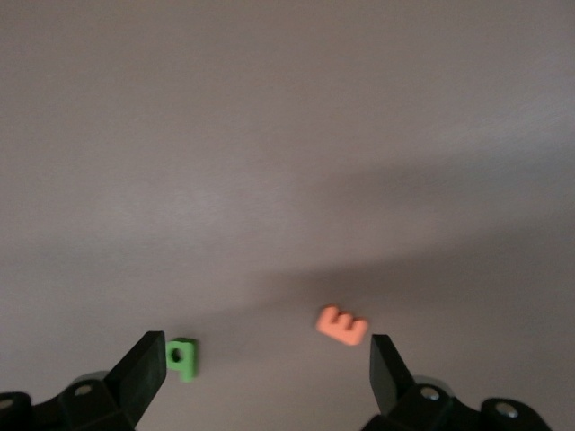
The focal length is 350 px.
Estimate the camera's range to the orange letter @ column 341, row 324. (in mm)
258mm.
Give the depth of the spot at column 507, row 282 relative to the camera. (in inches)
10in.
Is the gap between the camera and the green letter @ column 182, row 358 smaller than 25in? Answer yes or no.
Yes.
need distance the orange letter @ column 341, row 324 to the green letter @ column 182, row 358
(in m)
0.13m.
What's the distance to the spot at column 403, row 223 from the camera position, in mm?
256mm.
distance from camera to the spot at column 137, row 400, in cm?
12cm.
